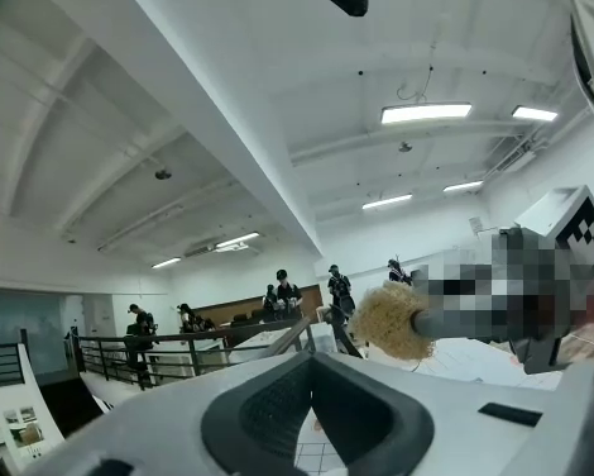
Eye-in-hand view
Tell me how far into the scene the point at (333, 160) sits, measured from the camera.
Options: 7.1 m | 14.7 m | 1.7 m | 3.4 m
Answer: 3.4 m
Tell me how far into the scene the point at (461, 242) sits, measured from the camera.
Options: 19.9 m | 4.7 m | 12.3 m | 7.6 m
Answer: 4.7 m
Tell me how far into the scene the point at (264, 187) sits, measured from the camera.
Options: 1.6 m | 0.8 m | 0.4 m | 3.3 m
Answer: 1.6 m
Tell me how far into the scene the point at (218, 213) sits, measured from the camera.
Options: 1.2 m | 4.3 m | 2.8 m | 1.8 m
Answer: 4.3 m
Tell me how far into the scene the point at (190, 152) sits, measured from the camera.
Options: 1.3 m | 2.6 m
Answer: 2.6 m
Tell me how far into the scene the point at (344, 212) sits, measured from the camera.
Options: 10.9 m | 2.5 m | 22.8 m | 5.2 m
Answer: 5.2 m
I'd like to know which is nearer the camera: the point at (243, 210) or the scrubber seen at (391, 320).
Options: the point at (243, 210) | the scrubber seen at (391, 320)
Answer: the scrubber seen at (391, 320)
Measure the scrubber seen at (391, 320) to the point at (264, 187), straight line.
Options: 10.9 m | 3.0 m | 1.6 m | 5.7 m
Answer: 1.6 m
